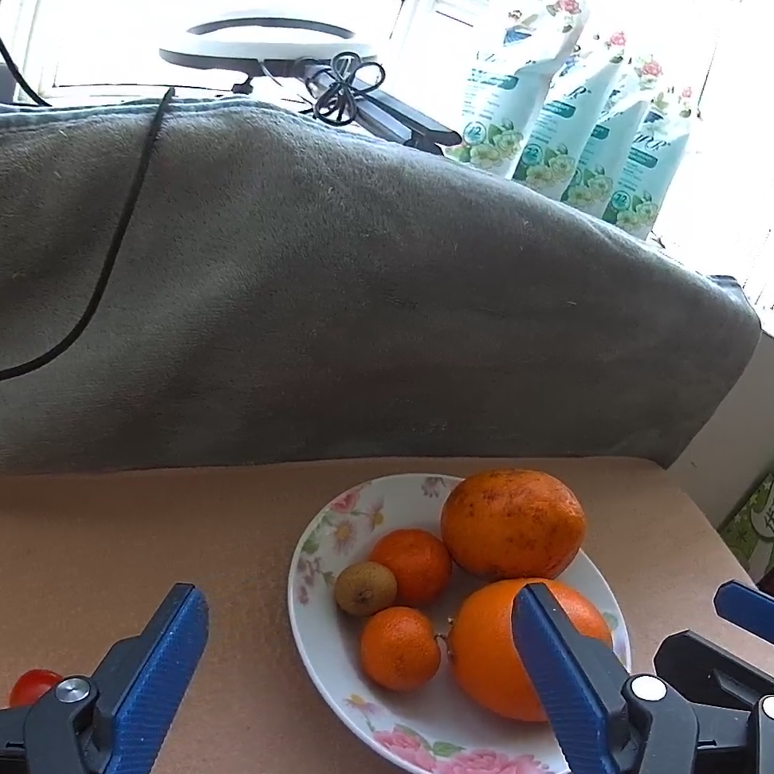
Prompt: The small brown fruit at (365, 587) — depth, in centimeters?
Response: Roughly 20.5 cm

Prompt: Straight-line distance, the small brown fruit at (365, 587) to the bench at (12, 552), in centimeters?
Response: Roughly 17.5 cm

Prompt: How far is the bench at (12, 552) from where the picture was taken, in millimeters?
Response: Roughly 195 mm

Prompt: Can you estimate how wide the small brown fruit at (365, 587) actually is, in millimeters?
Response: Roughly 28 mm

